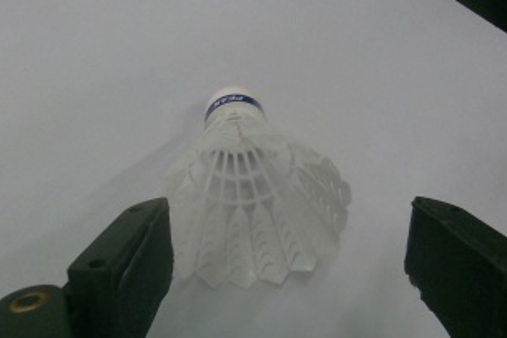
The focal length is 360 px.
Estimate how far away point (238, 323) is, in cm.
12.5
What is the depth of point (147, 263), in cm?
7.9
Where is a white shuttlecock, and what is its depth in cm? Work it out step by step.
Location: (258, 193)
Opposite edges: (185, 158), (313, 267)
Span in the image = sqrt((313 - 185)^2 + (267 - 158)^2) = 168 px
Physical span ≈ 6.9 cm
Depth = focal length * physical span / span in the image = 360 * 6.9 / 168 = 14.8 cm
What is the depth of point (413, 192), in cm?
17.6
